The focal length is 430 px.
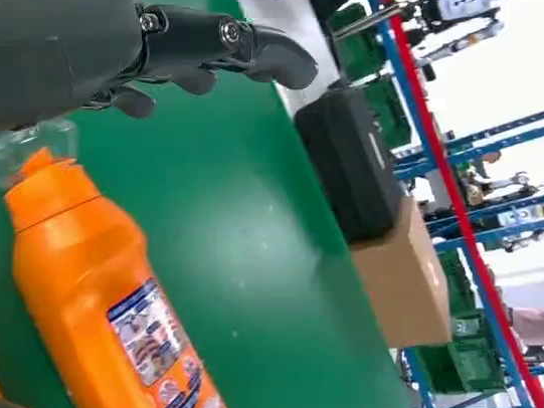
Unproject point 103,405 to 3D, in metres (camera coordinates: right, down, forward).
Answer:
(-0.092, 0.110, 0.224)

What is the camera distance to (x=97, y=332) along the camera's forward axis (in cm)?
22.6

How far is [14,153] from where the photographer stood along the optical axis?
0.767 feet

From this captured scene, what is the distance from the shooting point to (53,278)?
0.220 metres

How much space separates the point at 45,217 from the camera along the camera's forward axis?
227 mm

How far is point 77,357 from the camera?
223 millimetres

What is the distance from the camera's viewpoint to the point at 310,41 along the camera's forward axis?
1073 mm

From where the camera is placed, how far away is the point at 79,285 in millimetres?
222

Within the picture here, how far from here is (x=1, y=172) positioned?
231 mm

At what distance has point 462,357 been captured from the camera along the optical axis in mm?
2648
